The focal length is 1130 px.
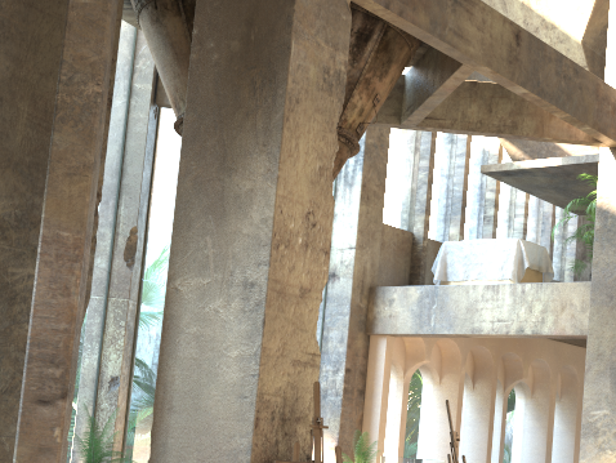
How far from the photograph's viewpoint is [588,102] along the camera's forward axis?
13.5 m

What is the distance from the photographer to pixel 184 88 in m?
12.0

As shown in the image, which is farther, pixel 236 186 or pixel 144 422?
pixel 144 422

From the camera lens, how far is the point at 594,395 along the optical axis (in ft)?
44.9

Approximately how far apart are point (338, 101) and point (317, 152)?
18.9 inches

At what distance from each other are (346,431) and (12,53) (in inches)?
309

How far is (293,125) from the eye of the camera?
8403 millimetres

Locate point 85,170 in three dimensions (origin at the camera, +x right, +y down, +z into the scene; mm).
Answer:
(-1647, -439, 8837)

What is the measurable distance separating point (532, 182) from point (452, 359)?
3.18 meters

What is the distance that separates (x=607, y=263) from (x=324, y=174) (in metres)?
6.48

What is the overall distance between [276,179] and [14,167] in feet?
11.6

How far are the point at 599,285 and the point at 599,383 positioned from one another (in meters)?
1.24

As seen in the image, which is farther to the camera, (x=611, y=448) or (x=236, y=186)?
(x=611, y=448)

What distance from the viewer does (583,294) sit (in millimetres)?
14518

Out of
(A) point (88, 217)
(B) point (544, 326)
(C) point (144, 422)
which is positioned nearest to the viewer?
(A) point (88, 217)

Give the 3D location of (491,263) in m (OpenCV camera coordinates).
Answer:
(2.67, 0.46, 16.39)

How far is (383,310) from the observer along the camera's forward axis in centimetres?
1677

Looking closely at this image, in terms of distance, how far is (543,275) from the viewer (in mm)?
16609

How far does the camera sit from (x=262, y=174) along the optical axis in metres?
8.38

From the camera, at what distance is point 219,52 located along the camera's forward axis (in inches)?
353

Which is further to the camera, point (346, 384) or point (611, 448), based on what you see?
point (346, 384)

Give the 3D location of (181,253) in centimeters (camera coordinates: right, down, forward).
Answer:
(-95, 18, 882)

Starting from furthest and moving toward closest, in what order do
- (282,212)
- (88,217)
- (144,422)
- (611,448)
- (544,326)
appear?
(144,422) → (544,326) → (611,448) → (88,217) → (282,212)
